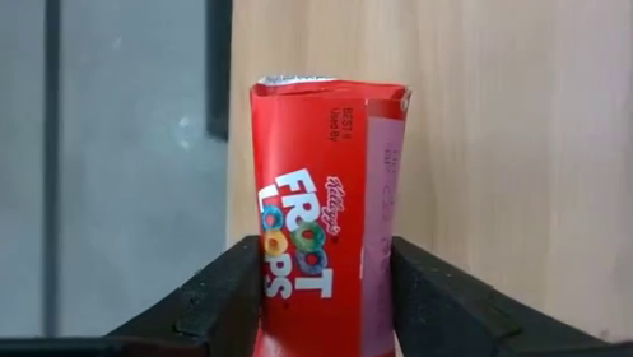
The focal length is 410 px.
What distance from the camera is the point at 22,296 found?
4.951 feet

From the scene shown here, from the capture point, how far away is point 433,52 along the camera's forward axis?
21.5 cm

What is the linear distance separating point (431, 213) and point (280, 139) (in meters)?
0.143

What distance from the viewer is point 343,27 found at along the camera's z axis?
0.736ft

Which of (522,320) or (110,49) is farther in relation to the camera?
(110,49)

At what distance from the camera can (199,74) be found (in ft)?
4.286

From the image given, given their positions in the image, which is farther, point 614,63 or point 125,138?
point 125,138

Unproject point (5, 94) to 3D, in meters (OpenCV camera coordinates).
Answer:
(-1.194, -0.321, 1.491)

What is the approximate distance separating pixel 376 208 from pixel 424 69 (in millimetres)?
142

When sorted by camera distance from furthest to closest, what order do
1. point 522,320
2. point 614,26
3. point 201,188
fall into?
point 201,188
point 614,26
point 522,320

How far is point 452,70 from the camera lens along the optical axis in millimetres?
214

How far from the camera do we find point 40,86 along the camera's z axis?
1454 mm

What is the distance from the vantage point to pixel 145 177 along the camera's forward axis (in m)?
1.365

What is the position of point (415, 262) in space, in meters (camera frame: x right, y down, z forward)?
(0.021, 0.018, 0.089)

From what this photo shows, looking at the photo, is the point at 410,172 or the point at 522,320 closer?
the point at 522,320

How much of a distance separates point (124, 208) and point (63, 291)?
427 millimetres

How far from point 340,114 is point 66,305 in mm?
1730

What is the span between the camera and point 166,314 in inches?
2.49

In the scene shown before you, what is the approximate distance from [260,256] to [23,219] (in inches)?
70.58

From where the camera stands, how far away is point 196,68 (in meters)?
1.308

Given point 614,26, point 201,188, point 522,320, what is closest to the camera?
point 522,320

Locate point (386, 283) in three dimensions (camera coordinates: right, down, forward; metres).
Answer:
(0.016, 0.024, 0.097)

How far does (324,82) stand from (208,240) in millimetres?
1294
